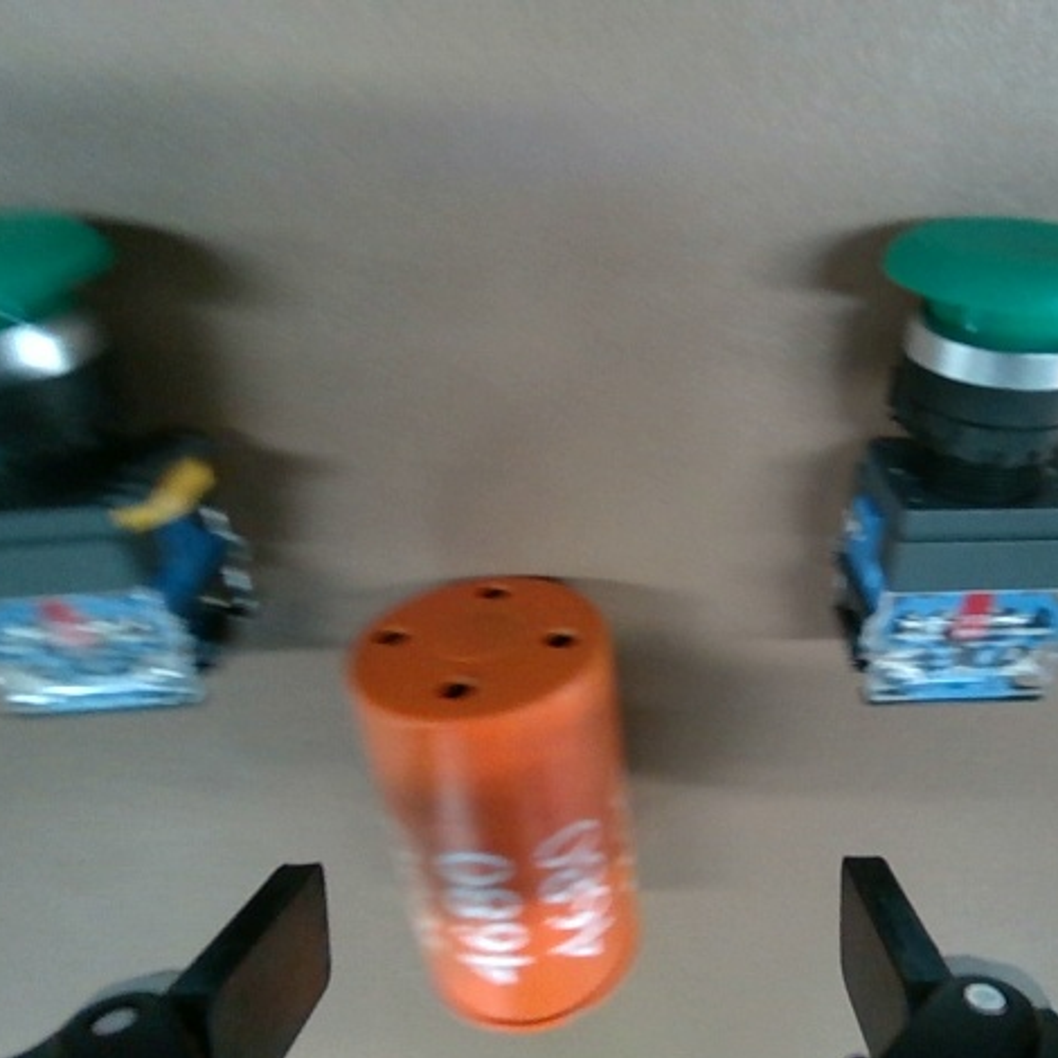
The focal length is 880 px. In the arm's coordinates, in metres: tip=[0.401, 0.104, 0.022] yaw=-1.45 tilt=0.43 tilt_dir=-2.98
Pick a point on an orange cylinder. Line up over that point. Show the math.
Orange cylinder: at (485, 680)
Spot straight below the gripper: (589, 879)
Offset right in the image ≈ -0.016 m
Offset up in the image ≈ 0.046 m
Image right, in the arm's axes = (cos(yaw), sin(yaw)) = (cos(-1.45), sin(-1.45)) = (0.121, -0.993)
Image up, in the arm's axes = (-sin(yaw), cos(yaw)) = (0.993, 0.121)
Move = offset right · image right + offset up · image up = -0.016 · (0.121, -0.993) + 0.046 · (0.993, 0.121) = (0.044, 0.021) m
New position = tip + move = (0.401, 0.104) + (0.044, 0.021) = (0.445, 0.125) m
Distance to move = √(0.044² + 0.021²) = 0.049 m
Lined up before the move (within 0.02 m)? 0.049 ≥ 0.02, so no
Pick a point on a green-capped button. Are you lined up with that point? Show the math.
Green-capped button: at (1005, 282)
Spot straight below the gripper: (589, 879)
Offset right in the image ≈ 0.061 m
Offset up in the image ≈ 0.107 m
Image right, in the arm's axes = (cos(yaw), sin(yaw)) = (cos(-1.45), sin(-1.45)) = (0.121, -0.993)
Image up, in the arm's axes = (-sin(yaw), cos(yaw)) = (0.993, 0.121)
Move = offset right · image right + offset up · image up = 0.061 · (0.121, -0.993) + 0.107 · (0.993, 0.121) = (0.114, -0.048) m
New position = tip + move = (0.401, 0.104) + (0.114, -0.048) = (0.515, 0.056) m
Distance to move = √(0.114² + (-0.048)²) = 0.124 m
Lined up (within 0.02 m)? 0.124 ≥ 0.02, so no
